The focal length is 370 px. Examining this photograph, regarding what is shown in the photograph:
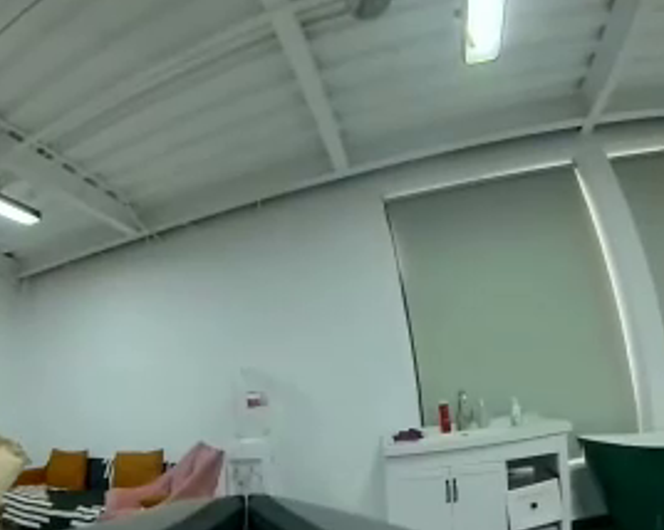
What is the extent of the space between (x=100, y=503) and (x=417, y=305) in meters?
2.599

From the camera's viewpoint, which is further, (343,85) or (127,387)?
(127,387)

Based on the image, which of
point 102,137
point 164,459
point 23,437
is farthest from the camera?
point 23,437

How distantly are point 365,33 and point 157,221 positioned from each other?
2133mm

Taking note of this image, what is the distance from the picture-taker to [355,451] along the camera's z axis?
217.8cm

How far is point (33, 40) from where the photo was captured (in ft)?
4.355

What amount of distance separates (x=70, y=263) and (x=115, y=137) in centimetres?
183.1

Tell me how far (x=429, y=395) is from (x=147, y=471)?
2.071 metres

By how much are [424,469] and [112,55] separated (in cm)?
260.5

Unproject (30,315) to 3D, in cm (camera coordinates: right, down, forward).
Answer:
(-312.5, 45.8, 310.2)

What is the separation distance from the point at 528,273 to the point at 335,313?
52.07 inches

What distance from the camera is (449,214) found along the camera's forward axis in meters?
2.691

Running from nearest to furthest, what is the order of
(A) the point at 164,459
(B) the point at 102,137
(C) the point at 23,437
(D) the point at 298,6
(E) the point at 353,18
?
(D) the point at 298,6 → (E) the point at 353,18 → (B) the point at 102,137 → (A) the point at 164,459 → (C) the point at 23,437

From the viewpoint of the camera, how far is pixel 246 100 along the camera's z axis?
2132 mm

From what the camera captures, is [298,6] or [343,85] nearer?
[298,6]

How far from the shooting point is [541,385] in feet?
7.259

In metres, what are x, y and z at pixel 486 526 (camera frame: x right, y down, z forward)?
(0.817, 1.236, 1.564)

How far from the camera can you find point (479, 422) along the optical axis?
2.079 m

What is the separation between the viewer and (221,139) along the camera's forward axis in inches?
94.57

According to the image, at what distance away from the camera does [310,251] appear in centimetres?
271.6

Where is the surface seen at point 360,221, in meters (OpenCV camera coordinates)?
(0.205, -0.310, 2.729)

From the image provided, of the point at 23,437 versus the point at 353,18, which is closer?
the point at 353,18

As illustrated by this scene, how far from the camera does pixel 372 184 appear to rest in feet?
9.228
